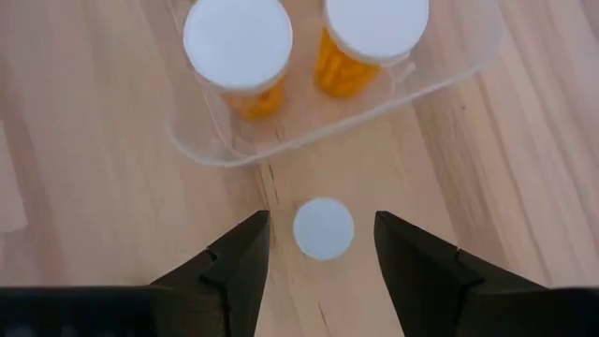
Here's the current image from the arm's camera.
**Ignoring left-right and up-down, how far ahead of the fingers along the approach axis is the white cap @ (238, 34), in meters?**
Approximately 0.051 m

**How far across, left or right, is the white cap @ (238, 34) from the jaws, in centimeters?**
Left 3.7 cm

